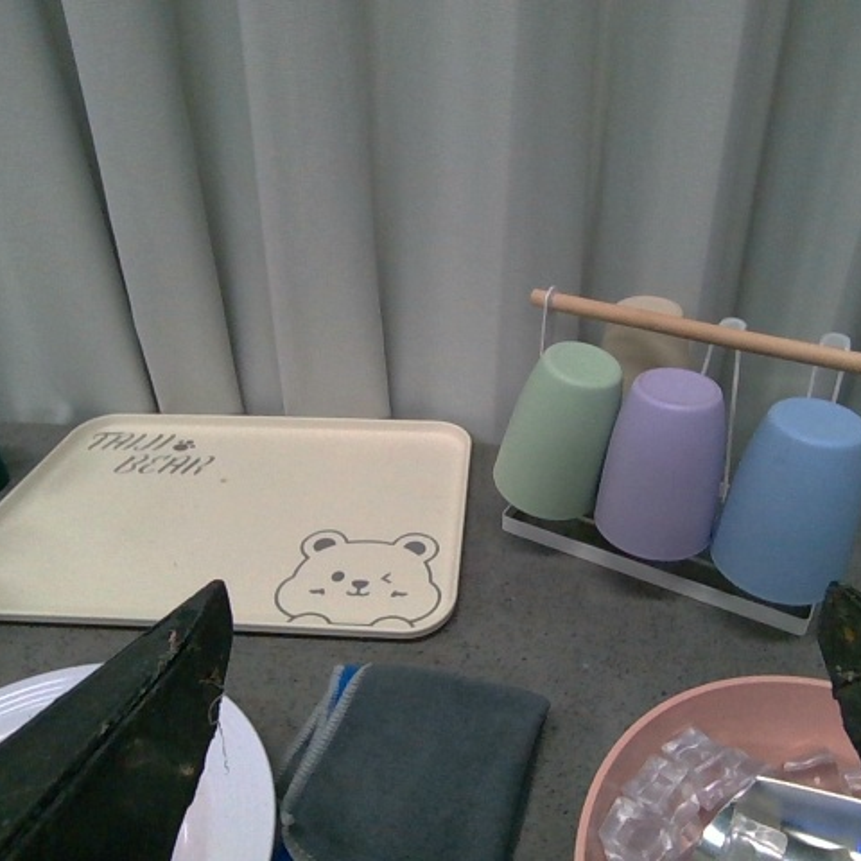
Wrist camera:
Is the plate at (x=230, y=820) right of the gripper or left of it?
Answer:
Left
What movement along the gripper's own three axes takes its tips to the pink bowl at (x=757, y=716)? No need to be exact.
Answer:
Right by 5 inches, down by 8 inches, forward by 5 inches
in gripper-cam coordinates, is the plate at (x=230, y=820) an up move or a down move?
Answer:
Down
